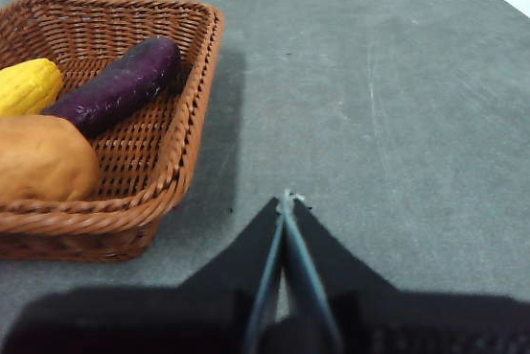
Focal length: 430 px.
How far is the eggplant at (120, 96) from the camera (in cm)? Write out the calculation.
True span: about 4.1 cm
Edge pixels: (102, 70), (132, 112)
Span in the image = sqrt((132 - 102)^2 + (112 - 70)^2) = 52 px
Depth = focal length * true span / span in the image = 430 * 4.1 / 52 = 33.9 cm
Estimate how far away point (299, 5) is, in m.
0.626
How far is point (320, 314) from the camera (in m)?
0.079
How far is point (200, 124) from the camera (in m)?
0.271
